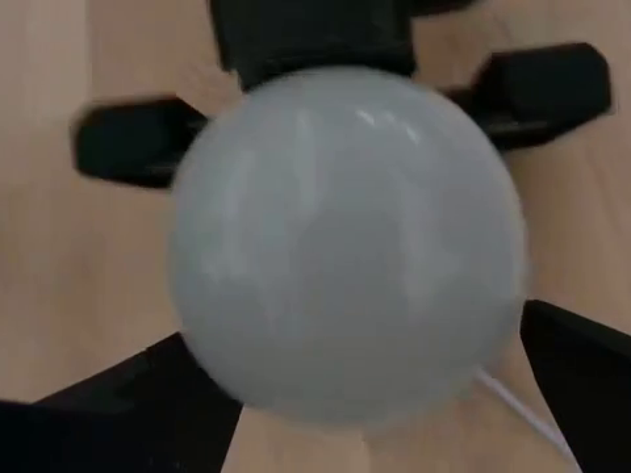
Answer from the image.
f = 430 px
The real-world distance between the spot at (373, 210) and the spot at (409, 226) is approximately 6 millimeters.
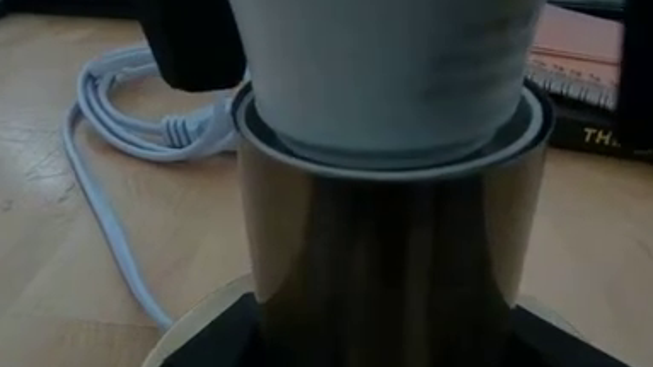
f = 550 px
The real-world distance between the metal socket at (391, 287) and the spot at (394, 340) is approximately 8 millimeters.
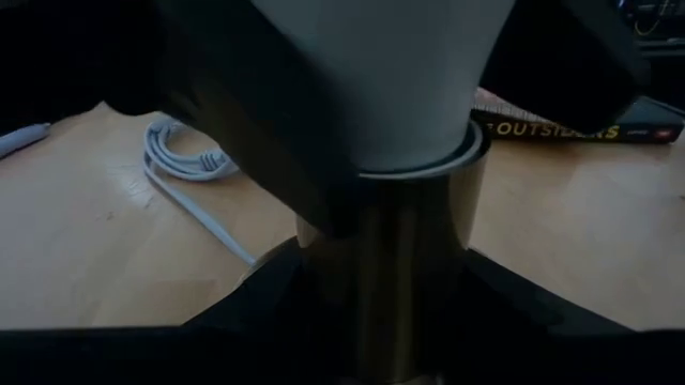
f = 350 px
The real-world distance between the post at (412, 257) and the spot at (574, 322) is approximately 29 millimeters.
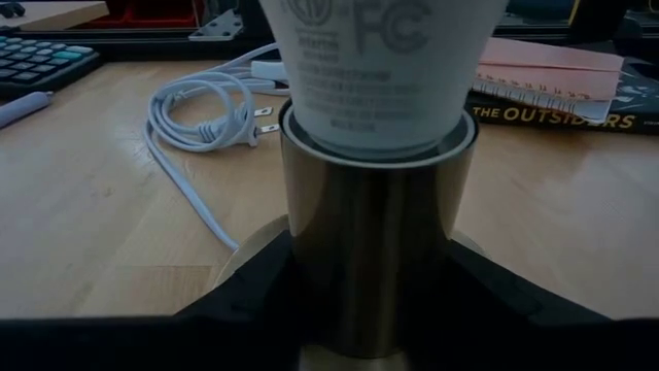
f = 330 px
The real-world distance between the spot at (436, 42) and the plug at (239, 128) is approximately 186 millimeters.
